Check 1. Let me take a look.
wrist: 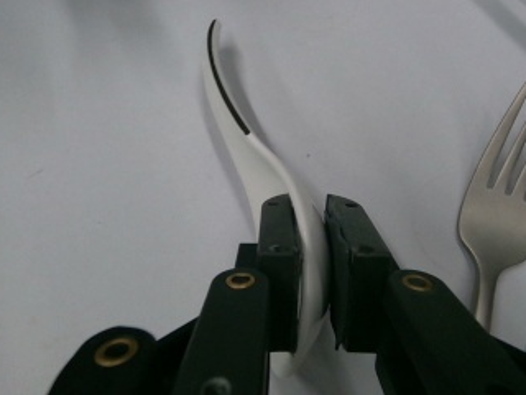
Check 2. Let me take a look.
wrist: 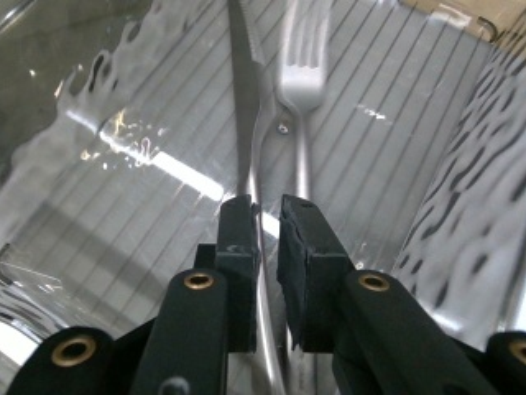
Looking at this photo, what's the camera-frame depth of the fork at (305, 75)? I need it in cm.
Roughly 18.5 cm.
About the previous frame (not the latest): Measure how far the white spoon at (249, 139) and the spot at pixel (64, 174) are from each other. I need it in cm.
Roughly 7.7 cm.
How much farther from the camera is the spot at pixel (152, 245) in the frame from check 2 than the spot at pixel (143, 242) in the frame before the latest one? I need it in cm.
2.5 cm.
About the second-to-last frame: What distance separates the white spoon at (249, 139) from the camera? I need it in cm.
Roughly 12.9 cm.
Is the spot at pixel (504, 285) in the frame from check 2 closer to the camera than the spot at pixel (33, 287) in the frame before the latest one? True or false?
True.
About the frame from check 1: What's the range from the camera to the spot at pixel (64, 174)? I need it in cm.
Roughly 14.5 cm.
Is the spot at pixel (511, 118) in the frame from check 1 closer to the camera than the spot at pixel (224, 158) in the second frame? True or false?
True.
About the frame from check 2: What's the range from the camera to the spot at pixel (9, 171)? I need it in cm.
Roughly 12.5 cm.
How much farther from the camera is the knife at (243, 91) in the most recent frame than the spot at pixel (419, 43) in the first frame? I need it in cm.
3.5 cm.
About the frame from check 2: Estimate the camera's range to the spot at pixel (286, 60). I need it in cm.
Roughly 18.7 cm.
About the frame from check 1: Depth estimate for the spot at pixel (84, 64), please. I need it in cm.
Roughly 17.0 cm.
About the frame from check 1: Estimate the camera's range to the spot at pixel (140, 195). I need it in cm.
Roughly 13.7 cm.
